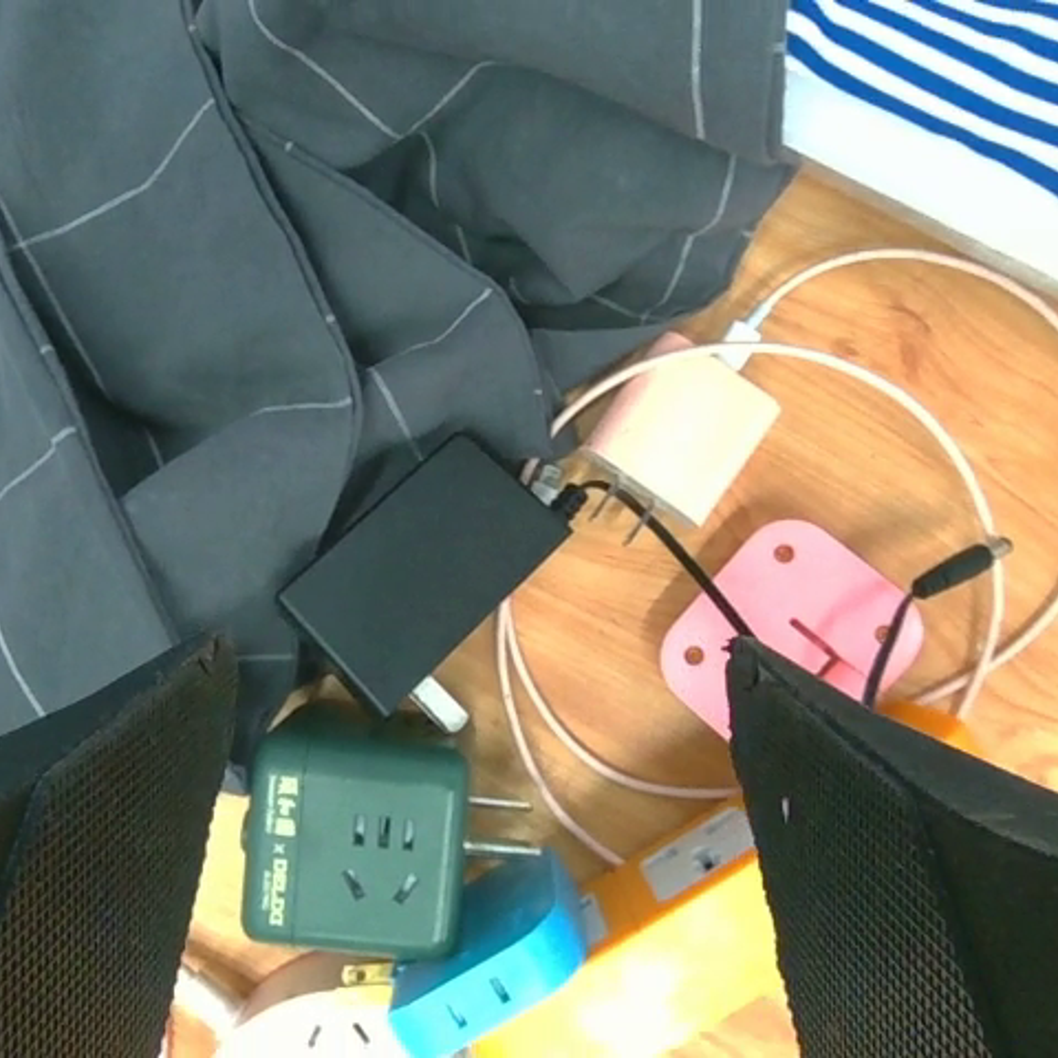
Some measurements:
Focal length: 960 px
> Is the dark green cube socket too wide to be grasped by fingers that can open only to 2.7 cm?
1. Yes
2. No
1.
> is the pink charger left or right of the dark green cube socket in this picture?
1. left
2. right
2.
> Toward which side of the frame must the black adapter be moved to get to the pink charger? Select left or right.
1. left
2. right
2.
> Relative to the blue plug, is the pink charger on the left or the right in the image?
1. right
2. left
1.
